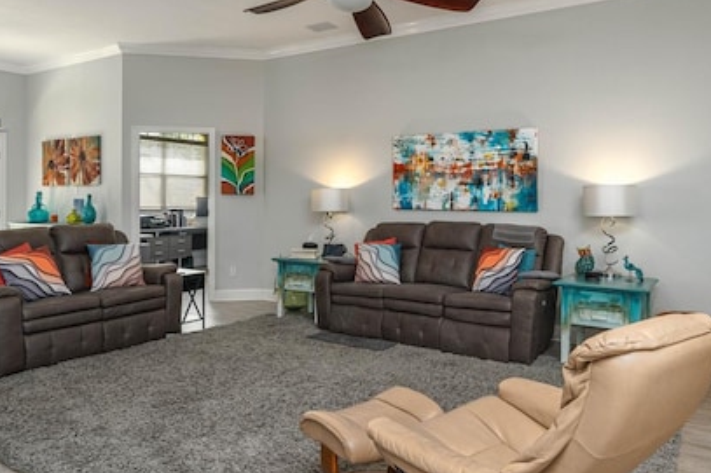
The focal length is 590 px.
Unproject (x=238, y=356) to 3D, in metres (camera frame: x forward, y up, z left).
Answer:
(4.56, -0.91, 0.89)

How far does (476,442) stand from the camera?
2.08 meters

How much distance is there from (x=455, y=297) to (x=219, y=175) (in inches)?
136

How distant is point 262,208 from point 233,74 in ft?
5.36

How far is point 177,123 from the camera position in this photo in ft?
22.5

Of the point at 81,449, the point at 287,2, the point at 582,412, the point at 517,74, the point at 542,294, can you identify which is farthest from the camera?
the point at 517,74

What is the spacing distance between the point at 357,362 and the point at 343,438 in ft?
7.61

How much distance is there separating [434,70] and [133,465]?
4428mm

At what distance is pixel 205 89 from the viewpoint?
272 inches

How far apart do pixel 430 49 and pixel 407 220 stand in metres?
1.72

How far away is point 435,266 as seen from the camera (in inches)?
212

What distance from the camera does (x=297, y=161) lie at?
22.4ft

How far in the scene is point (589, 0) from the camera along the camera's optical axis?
16.1 feet

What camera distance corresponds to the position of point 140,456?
112 inches

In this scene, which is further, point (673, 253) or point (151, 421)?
point (673, 253)

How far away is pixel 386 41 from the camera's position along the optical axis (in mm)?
6076

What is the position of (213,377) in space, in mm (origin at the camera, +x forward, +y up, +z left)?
(4041, -946, 952)

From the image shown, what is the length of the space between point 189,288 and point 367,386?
2.32m

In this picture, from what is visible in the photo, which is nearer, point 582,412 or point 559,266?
point 582,412

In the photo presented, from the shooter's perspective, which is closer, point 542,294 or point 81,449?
point 81,449

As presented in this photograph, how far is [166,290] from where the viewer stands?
5.08 meters

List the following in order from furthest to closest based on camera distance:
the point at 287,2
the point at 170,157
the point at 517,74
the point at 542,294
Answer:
the point at 170,157 > the point at 517,74 > the point at 542,294 > the point at 287,2

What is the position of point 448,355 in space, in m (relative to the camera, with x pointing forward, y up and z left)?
(4.68, -0.92, -0.72)
